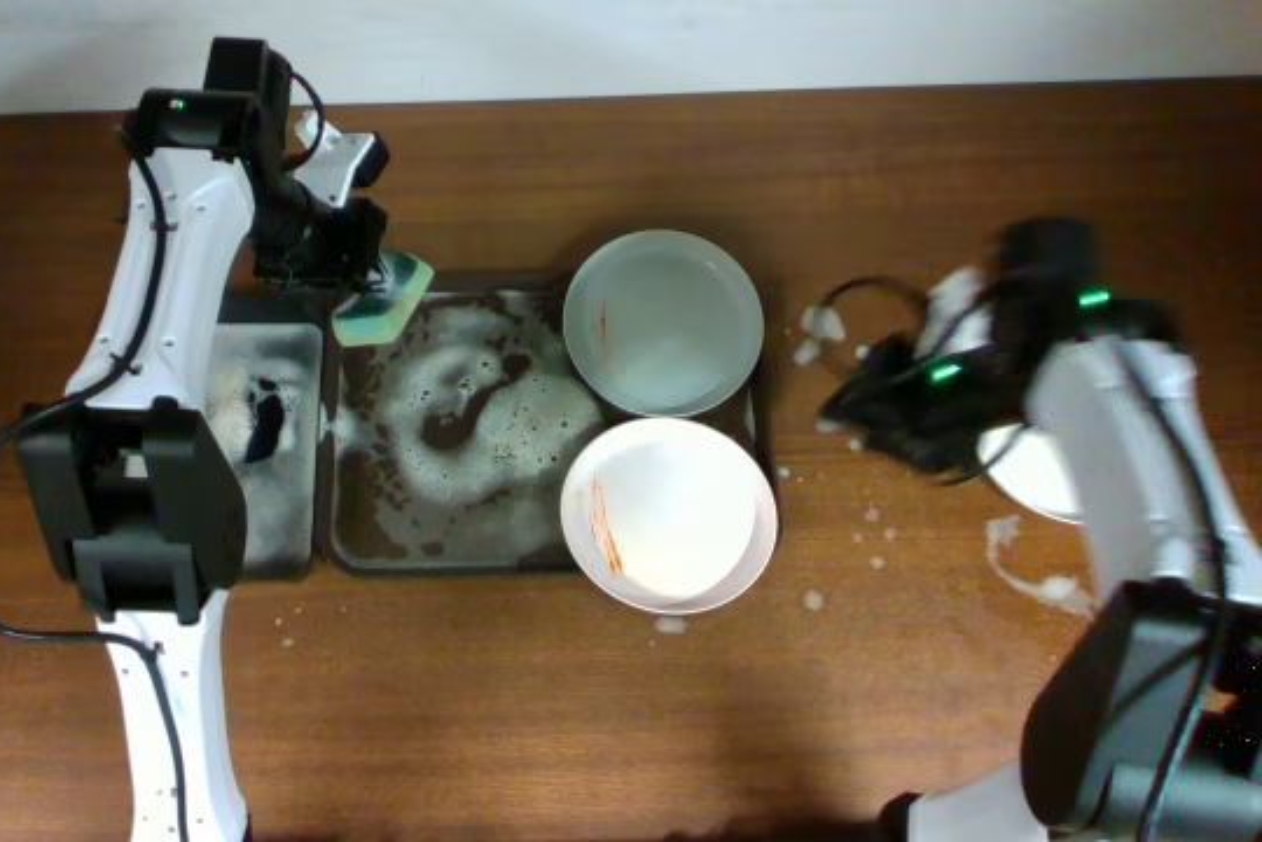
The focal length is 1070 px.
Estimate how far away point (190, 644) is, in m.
0.603
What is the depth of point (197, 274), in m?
0.595
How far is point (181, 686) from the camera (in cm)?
61.5
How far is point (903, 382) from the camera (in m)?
0.758
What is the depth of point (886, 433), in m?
0.763
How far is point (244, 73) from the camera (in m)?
0.724
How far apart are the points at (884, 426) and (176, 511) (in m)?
0.487
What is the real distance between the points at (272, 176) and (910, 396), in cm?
46.1
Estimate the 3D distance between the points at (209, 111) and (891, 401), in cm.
49.4
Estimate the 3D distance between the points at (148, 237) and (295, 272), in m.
0.216
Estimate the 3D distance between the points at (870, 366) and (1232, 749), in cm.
37.4
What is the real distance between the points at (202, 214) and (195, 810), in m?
0.357
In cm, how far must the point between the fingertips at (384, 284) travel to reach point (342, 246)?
10.4
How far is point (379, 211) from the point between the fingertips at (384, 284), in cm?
10.4
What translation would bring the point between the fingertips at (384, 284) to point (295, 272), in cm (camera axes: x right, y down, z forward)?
-5.7, 0.2, -8.7
